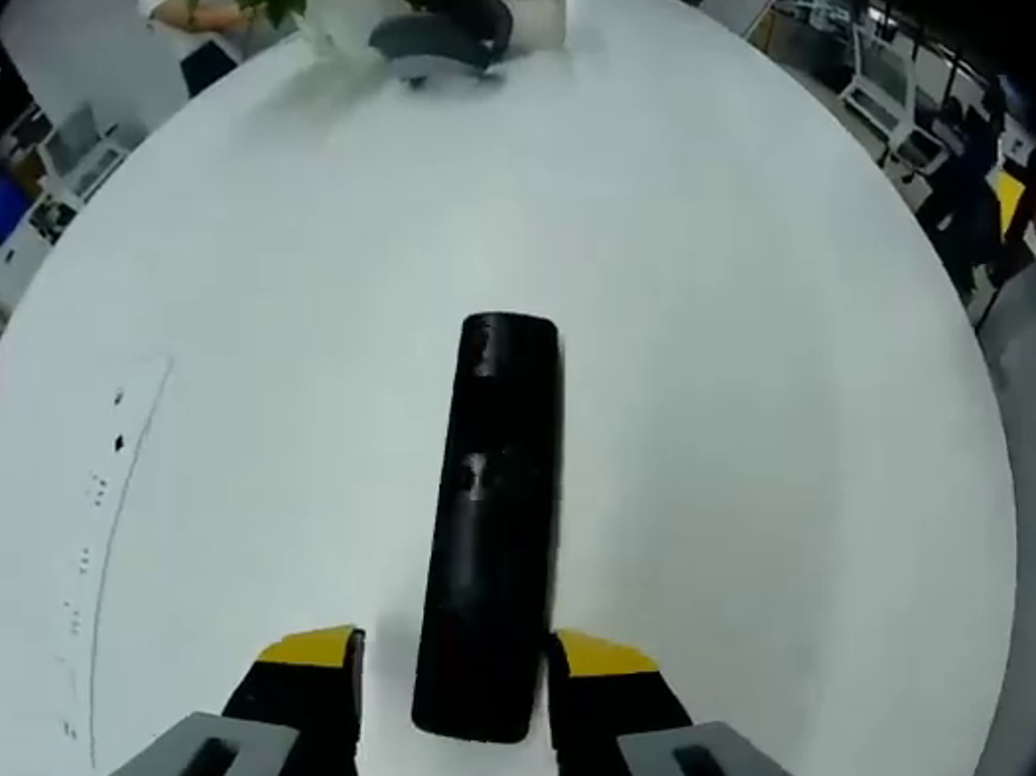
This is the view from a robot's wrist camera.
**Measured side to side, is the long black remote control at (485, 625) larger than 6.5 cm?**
nope

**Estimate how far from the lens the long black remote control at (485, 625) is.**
Looks like 11.5 cm.

